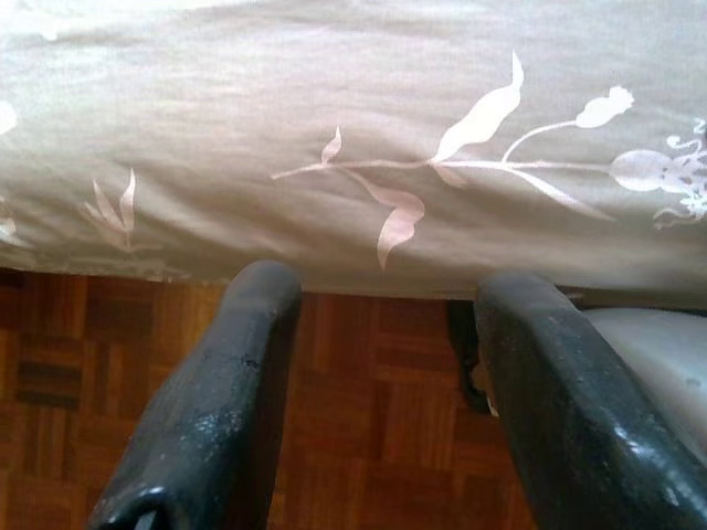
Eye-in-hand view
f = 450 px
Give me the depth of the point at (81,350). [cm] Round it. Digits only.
86

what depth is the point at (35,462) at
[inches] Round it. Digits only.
34

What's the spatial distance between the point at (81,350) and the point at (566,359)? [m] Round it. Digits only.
0.97

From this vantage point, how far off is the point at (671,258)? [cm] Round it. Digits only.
24

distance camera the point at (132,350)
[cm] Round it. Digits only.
84

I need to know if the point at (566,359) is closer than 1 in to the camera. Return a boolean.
false

